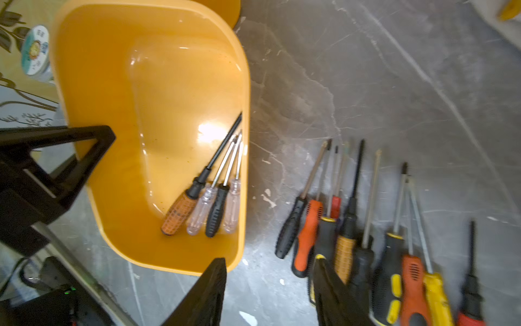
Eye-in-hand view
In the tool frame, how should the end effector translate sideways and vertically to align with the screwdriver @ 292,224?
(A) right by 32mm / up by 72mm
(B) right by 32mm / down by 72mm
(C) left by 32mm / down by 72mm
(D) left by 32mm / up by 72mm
B
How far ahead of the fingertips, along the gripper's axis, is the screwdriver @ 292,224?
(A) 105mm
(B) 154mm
A
